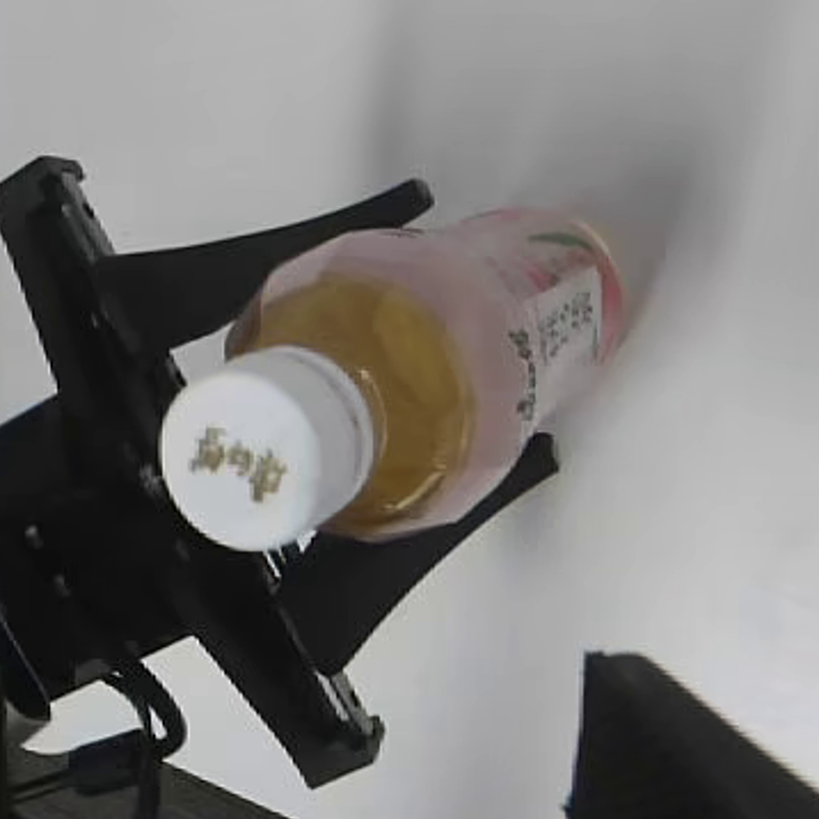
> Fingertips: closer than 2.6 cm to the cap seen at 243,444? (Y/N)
N
